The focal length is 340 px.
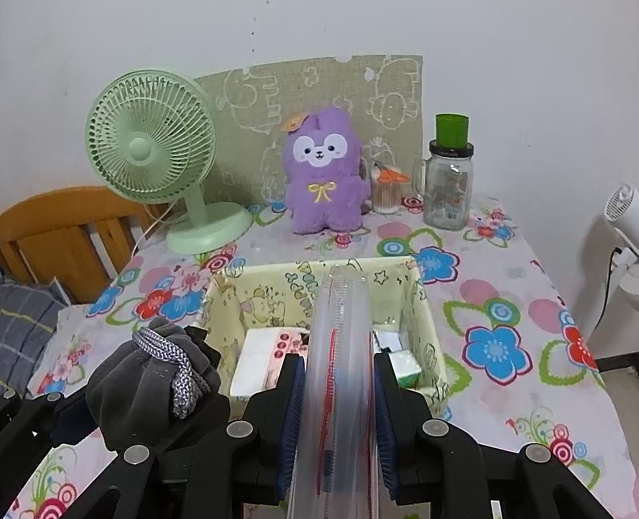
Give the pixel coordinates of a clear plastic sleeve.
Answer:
(339, 386)

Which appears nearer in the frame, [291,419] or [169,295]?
[291,419]

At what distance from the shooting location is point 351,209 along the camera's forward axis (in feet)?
1.787

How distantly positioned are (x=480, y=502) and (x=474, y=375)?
0.287 meters

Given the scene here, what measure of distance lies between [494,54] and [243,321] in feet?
1.989

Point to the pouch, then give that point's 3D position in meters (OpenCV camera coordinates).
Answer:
[146, 386], at (-0.063, 0.045, 0.104)

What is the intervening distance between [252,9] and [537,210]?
0.704 meters

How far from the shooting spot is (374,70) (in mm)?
531

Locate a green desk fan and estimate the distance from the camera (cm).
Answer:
[152, 144], 41.1 cm

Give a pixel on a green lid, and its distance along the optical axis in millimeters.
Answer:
(452, 131), 451 millimeters

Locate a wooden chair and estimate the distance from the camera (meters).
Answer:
(58, 227), 0.745 meters

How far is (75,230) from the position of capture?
751 mm

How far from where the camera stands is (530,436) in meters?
0.229

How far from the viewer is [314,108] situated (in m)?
0.584

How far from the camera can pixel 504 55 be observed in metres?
0.471

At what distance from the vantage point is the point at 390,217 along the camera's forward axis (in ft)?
1.917

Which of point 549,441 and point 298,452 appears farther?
point 549,441

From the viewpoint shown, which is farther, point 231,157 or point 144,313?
point 231,157

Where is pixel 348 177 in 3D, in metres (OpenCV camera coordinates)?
(0.046, -0.134, 0.539)

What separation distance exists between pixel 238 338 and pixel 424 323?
0.620 ft

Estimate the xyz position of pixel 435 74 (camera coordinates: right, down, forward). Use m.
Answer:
(0.203, -0.336, 0.519)

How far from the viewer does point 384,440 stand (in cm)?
7.7

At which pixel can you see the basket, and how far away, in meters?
[427, 320], 0.242 meters
